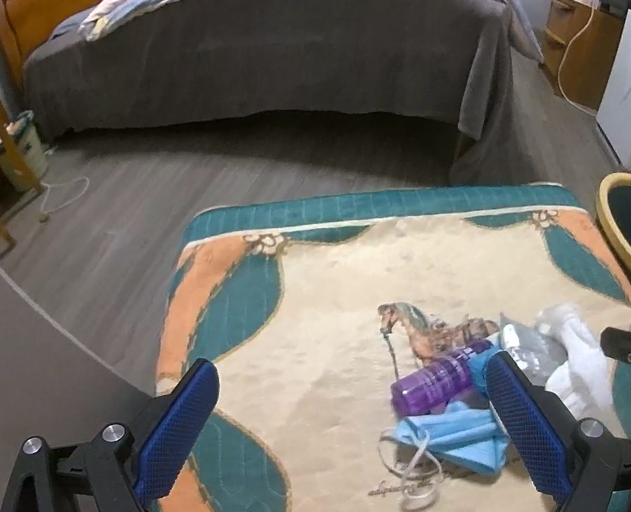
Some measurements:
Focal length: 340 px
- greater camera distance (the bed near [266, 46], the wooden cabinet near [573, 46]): wooden cabinet
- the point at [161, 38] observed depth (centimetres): 74.2
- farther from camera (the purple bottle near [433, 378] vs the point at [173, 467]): purple bottle near [433, 378]
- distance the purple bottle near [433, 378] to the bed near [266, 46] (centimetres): 77.5
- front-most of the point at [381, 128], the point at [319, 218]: point at [319, 218]
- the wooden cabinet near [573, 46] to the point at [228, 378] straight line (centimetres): 165.6
